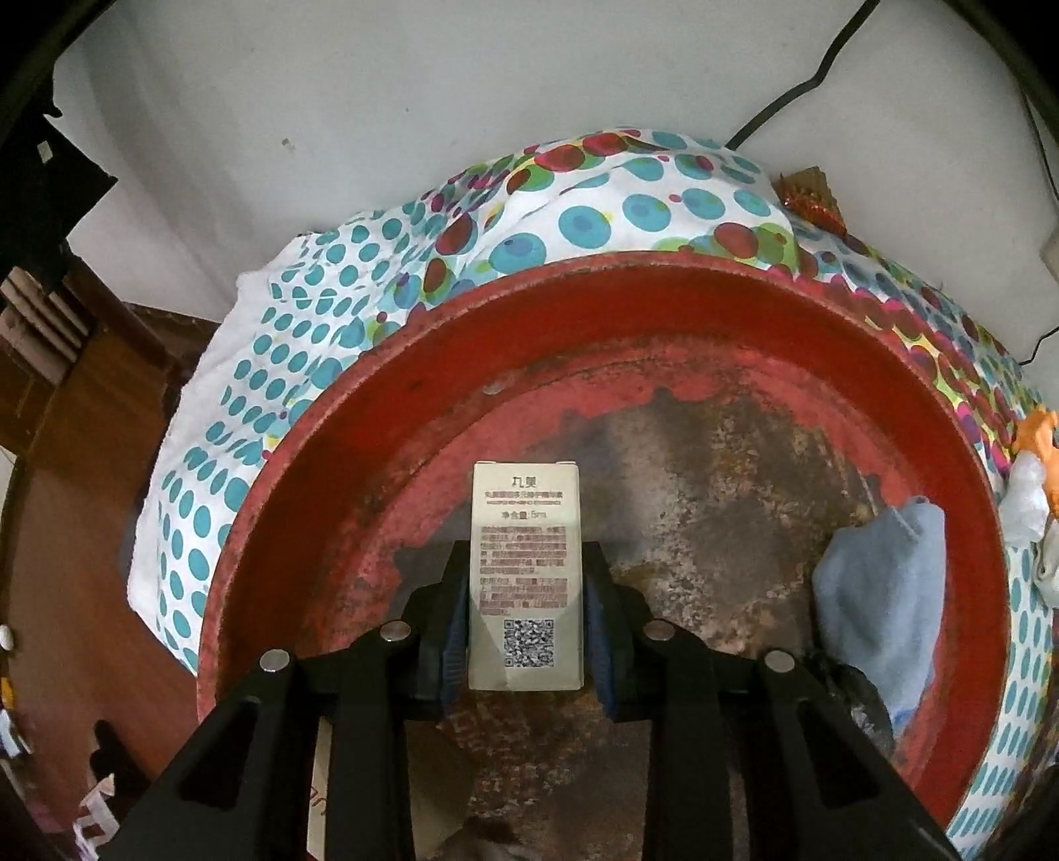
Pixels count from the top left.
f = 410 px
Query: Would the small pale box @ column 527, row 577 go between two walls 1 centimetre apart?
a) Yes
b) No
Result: b) No
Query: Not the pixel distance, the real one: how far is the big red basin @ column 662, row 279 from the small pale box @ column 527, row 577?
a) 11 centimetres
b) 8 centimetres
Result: a) 11 centimetres
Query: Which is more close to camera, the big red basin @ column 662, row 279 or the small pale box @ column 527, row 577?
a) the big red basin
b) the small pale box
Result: b) the small pale box
